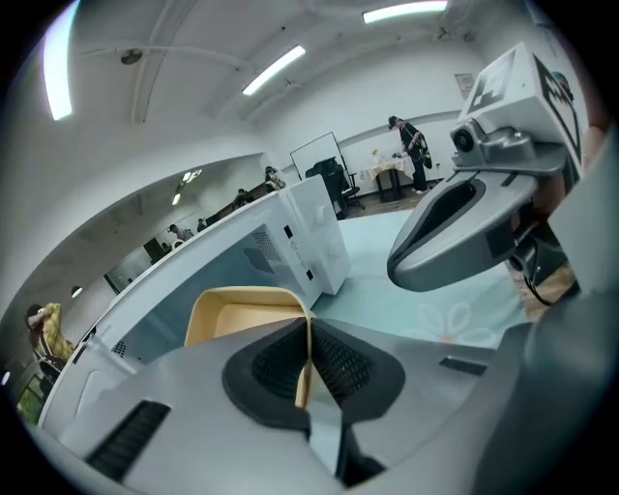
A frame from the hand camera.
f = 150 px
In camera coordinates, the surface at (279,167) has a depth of 373.5 centimetres.
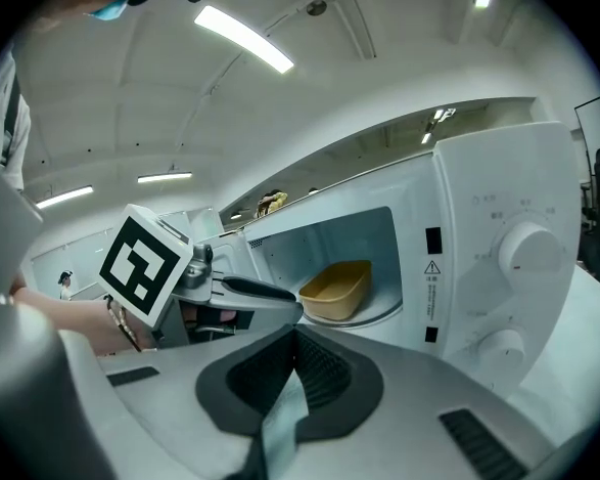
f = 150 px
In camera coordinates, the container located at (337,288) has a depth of 34.8 centimetres.
